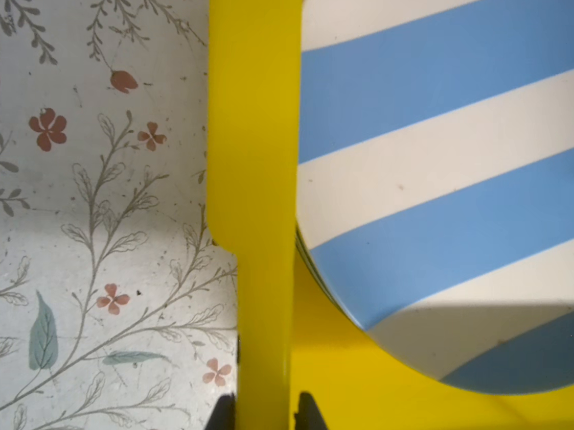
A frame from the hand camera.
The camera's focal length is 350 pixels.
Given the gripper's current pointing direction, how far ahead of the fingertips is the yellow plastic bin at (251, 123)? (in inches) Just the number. 0.5
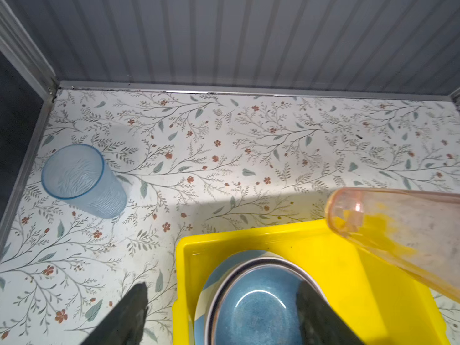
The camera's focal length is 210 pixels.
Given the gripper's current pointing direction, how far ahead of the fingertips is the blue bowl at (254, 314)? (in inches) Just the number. 4.5
